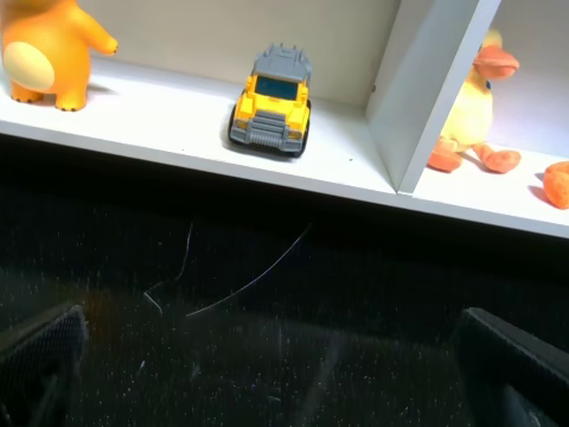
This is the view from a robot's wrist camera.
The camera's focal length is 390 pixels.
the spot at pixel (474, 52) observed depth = 25.6 cm
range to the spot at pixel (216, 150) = 30.3 cm
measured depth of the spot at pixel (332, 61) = 43.3 cm
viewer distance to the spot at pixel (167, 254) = 33.5 cm
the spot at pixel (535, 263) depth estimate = 45.9 cm
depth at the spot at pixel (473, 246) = 46.3 cm
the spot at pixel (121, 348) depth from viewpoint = 24.8 cm
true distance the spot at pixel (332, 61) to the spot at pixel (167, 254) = 27.7 cm
